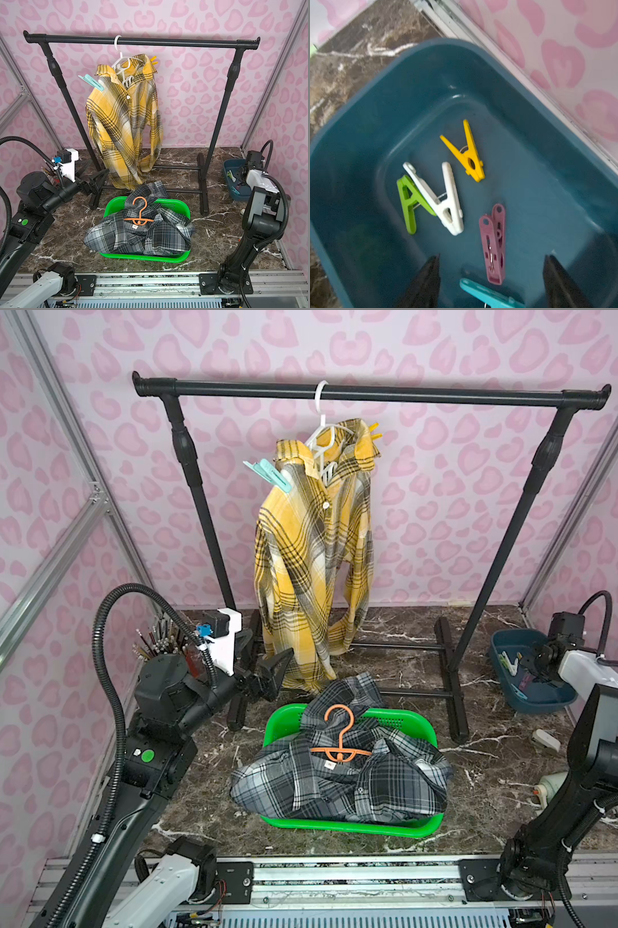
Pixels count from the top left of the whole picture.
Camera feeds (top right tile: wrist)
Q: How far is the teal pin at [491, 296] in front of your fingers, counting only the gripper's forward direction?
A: 2.0 centimetres more.
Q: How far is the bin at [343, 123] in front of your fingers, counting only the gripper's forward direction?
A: 7.0 centimetres more.
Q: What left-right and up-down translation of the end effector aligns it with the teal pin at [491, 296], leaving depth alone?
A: You'd go 0.0 centimetres left and 7.9 centimetres down.
